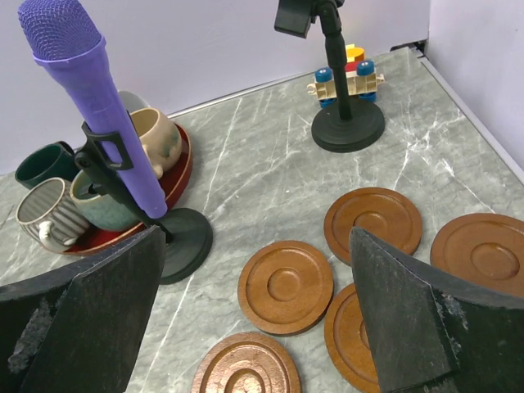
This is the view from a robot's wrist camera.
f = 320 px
Input: Hey, how wide's the brown coaster @ (286, 280)? Answer in centimeters. No need to be exact. Leave out the unit.
Output: 11
